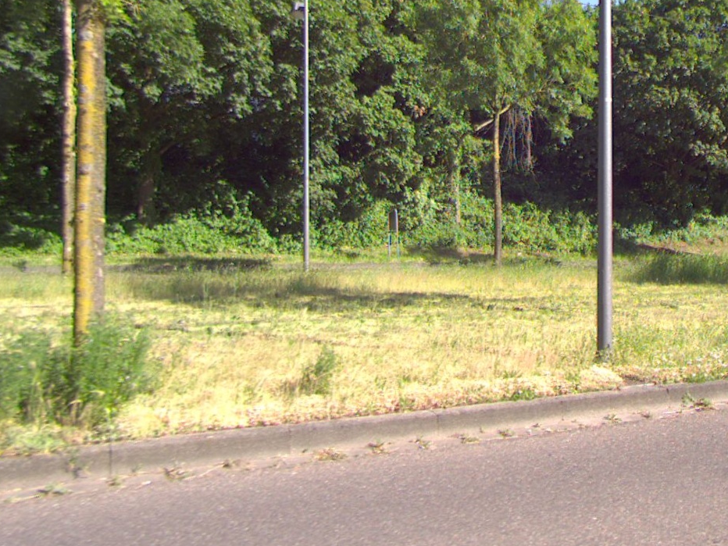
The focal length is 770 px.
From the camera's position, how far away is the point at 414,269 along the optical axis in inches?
591

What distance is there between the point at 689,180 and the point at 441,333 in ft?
127

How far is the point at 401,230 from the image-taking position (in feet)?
98.9

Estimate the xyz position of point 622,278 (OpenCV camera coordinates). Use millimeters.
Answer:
(5143, 131, 14820)

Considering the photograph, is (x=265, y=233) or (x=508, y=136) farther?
(x=508, y=136)

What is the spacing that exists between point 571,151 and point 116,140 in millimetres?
23189

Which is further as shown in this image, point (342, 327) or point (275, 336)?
point (342, 327)

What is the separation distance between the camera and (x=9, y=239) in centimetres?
2514

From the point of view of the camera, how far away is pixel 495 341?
23.5ft

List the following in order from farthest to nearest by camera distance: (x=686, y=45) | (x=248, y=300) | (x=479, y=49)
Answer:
(x=686, y=45) → (x=479, y=49) → (x=248, y=300)

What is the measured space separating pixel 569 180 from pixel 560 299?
2888 centimetres

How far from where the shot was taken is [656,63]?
3072cm

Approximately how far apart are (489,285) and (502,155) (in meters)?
24.5

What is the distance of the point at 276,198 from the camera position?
2782cm

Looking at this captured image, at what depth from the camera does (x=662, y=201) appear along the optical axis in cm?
3853

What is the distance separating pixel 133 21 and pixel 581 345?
17000mm

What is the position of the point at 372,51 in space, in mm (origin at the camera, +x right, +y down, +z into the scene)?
(330, -7865, 28195)

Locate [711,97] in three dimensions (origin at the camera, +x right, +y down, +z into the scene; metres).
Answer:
(16.80, -8.13, 34.80)

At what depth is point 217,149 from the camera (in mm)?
32399

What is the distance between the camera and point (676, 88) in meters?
30.2

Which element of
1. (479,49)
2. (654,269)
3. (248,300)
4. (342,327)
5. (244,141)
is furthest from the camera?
(244,141)

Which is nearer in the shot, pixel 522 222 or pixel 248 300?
pixel 248 300

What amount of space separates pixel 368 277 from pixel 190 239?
14004 millimetres
